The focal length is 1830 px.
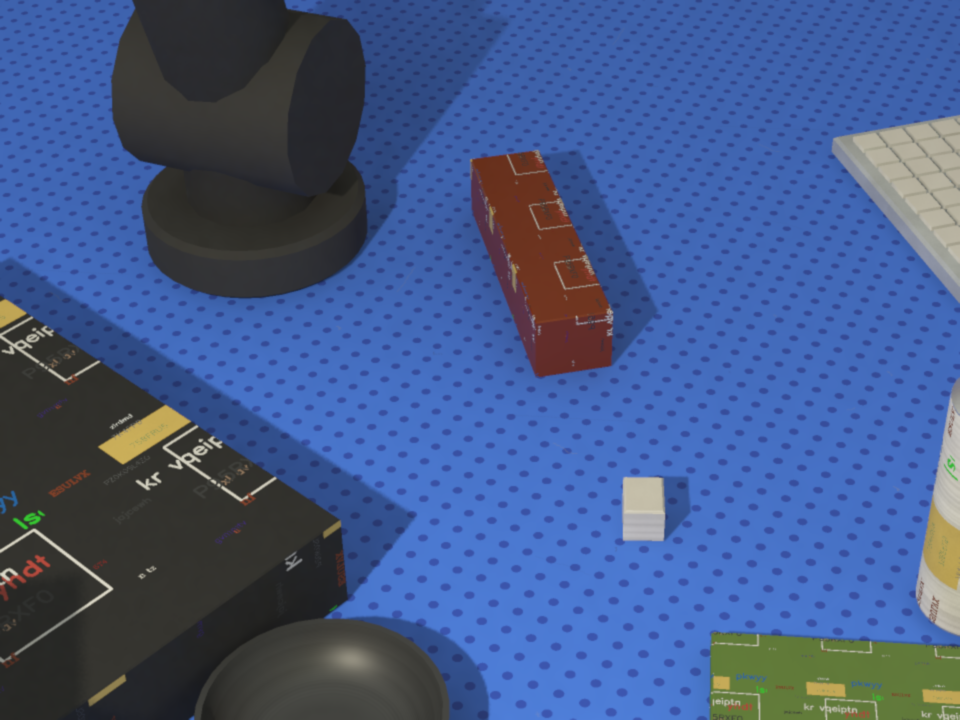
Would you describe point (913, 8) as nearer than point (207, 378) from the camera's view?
No

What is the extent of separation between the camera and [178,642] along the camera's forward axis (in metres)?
0.82

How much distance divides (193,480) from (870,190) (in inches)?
20.04

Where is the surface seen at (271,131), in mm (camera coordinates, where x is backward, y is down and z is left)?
(-1038, -130, 118)

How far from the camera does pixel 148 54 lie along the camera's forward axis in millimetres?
1057

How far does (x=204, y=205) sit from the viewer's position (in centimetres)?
110.9

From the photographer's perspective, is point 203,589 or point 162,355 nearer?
point 203,589

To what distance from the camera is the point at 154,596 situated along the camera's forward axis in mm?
836

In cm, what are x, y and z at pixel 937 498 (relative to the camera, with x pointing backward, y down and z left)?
(-84.9, 6.4, -21.2)

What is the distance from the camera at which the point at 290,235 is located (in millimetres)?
1100

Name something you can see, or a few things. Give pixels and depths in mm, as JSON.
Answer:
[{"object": "box", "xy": [541, 265], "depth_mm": 1061}]

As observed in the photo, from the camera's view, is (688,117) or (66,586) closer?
(66,586)

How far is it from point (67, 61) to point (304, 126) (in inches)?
14.37

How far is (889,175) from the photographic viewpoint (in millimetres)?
1170

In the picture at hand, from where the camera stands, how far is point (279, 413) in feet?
3.36

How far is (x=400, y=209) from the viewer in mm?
1182

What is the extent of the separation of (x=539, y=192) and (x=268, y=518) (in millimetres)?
334
